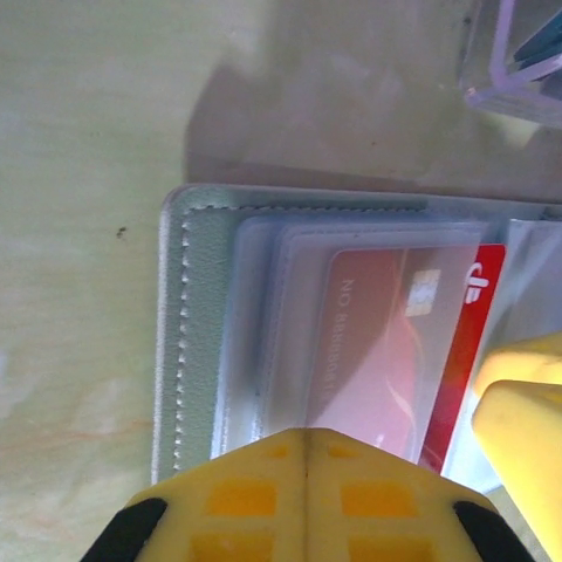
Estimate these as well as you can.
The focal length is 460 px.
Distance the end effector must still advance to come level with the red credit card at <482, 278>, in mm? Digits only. 35
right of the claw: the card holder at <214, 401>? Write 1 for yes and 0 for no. 0
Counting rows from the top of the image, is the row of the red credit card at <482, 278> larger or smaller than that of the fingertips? smaller
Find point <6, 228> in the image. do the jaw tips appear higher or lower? lower
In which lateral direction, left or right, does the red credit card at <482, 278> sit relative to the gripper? right
